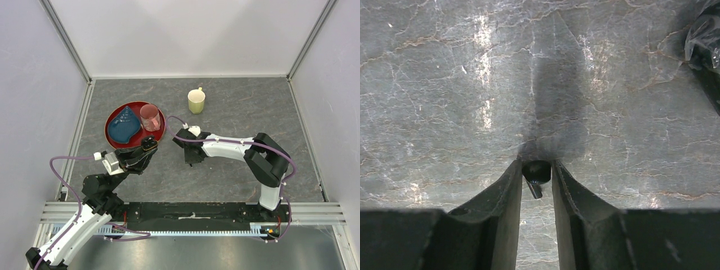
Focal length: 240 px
Pixel (612, 96) — depth? Roughly is fine.
13 centimetres
What's the depth to the tiny black earbud at pixel (538, 175)? Roughly is fine.
15 centimetres
Give the depth of pixel (584, 133) relative to the camera. Roughly is fine.
14 centimetres
Tell me how far into the scene pixel (490, 99) sits, measured from the camera. Roughly is fine.
13 centimetres
Depth estimate for pixel (408, 100), please. Roughly is fine.
14 centimetres
Work out how far pixel (421, 153) is from the camera's viewpoint. Roughly is fine.
15 centimetres
